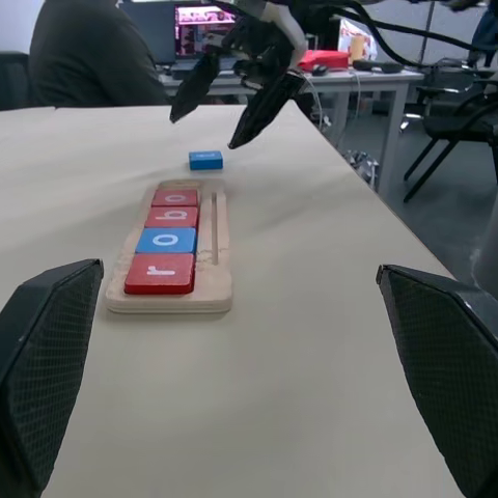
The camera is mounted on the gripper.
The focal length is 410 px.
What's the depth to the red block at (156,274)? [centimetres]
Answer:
About 20.0 cm.
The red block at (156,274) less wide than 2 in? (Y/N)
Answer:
Y.
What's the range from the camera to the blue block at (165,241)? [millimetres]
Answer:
About 230 mm.
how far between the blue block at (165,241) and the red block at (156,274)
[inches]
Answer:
About 1.4 in.
